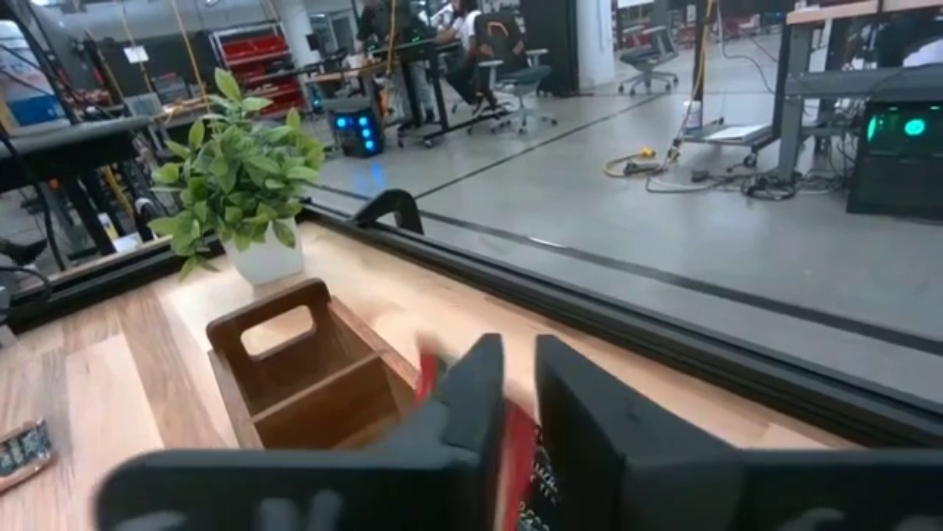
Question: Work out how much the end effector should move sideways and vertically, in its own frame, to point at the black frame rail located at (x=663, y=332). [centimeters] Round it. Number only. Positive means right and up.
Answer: (10, -7)

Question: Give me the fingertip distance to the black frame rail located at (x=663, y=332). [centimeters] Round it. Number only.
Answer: 19

